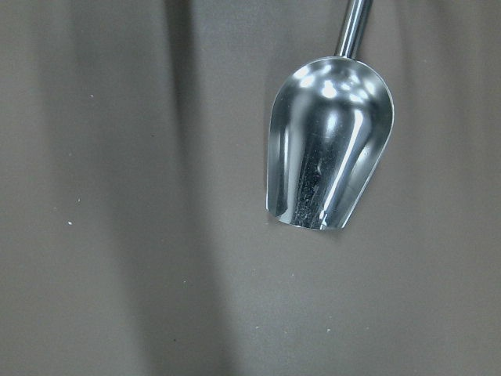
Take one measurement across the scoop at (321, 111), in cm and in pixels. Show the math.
Physical size ≈ 9.6 cm
Endpoints: (273, 103), (392, 123)
Apparent size = sqrt((392 - 273)^2 + (123 - 103)^2) = 121 px
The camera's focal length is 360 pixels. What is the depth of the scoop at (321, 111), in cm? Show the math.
Depth = focal length * physical size / apparent size = 360 * 9.6 / 121 = 28.6 cm
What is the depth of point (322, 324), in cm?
34.1
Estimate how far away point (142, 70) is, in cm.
32.3
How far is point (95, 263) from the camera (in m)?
0.34
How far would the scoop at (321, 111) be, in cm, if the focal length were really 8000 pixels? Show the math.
Depth = focal length * physical size / apparent size = 8000 * 9.6 / 121 = 634.7 cm
